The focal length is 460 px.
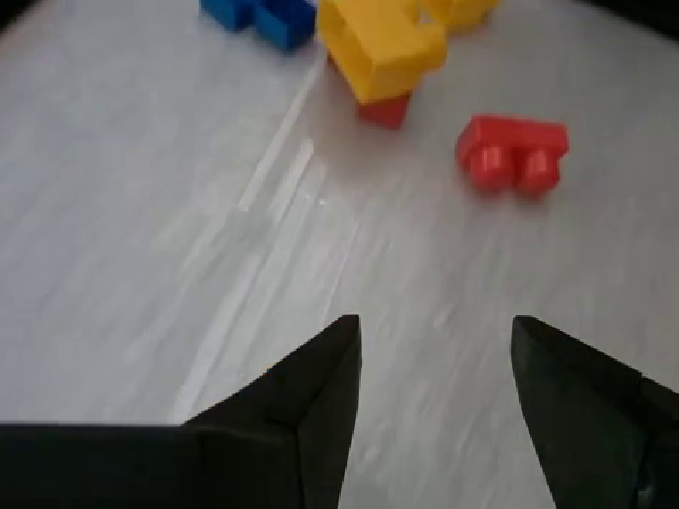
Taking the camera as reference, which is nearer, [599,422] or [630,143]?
[599,422]

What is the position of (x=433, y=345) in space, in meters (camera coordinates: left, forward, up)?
(-0.051, 0.244, -0.049)

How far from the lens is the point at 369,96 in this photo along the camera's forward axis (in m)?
0.260

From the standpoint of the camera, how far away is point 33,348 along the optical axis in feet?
0.719

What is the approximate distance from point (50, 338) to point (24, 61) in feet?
0.568

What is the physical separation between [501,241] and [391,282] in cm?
7.9

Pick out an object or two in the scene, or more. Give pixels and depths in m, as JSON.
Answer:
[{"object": "red brick", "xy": [514, 147], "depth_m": 0.272}]

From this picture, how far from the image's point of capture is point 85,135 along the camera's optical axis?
0.886 ft

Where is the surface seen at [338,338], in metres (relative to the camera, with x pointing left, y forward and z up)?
(0.000, 0.091, -0.017)

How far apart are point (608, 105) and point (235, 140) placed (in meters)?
0.289

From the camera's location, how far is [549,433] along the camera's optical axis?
0.081 metres

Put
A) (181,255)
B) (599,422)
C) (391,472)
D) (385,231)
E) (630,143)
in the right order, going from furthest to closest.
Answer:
1. (630,143)
2. (385,231)
3. (181,255)
4. (391,472)
5. (599,422)

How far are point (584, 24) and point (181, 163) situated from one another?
14.22 inches

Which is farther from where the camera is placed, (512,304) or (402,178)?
(402,178)

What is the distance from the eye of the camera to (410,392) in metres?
0.231

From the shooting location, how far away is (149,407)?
21.4 centimetres

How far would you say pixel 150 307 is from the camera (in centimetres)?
23.4

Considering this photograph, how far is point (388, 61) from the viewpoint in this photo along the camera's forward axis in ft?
0.798
